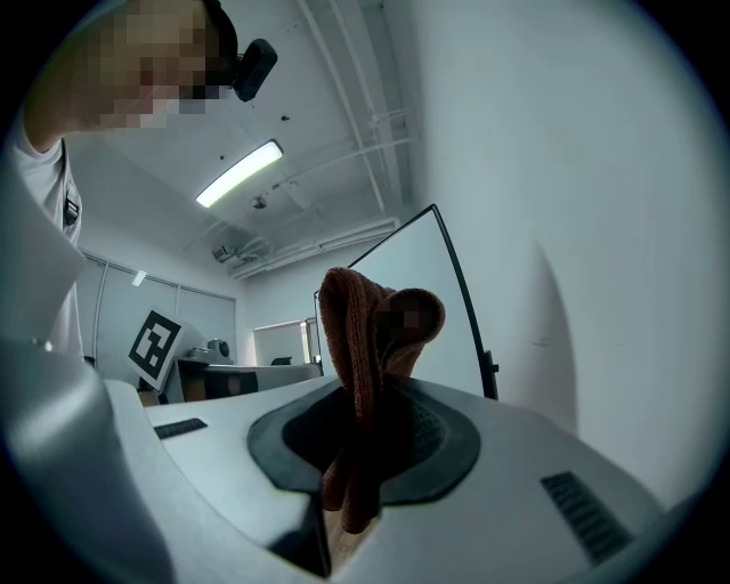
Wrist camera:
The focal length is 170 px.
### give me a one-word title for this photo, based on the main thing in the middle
cloth

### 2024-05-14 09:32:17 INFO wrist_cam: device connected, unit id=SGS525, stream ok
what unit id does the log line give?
the unit id in the log is SGS525.

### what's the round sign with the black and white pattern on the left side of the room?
it's actually a square one, and it looks like a printed visual marker.

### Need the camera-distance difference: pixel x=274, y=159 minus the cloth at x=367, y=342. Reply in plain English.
3.8 feet.

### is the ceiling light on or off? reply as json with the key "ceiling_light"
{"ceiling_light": "on"}

